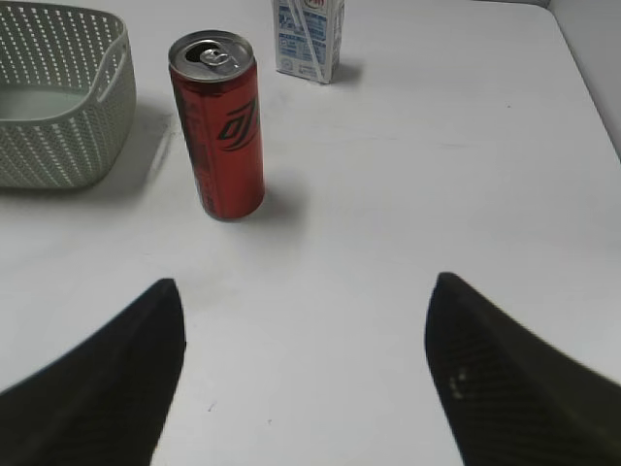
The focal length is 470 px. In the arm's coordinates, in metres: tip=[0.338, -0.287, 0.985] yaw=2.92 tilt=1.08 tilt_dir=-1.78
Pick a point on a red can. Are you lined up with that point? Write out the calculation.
Red can: at (212, 63)
Where the gripper would land if lowered vertically: (313, 460)
Error right in the image ≈ -0.056 m
Error up in the image ≈ 0.195 m
Image right, in the arm's axes = (cos(yaw), sin(yaw)) = (cos(2.92), sin(2.92)) = (-0.976, 0.220)
Image up, in the arm's axes = (-sin(yaw), cos(yaw)) = (-0.220, -0.976)
Move = error right × image right + error up × image up = -0.056 × (-0.976, 0.220) + 0.195 × (-0.220, -0.976) = (0.012, -0.203) m
Goal = tip + move = (0.338, -0.287) + (0.012, -0.203) = (0.350, -0.490) m
Length of the move = √(0.012² + (-0.203)²) = 0.203 m
Lined up (within 0.02 m)? 0.203 ≥ 0.02, so no
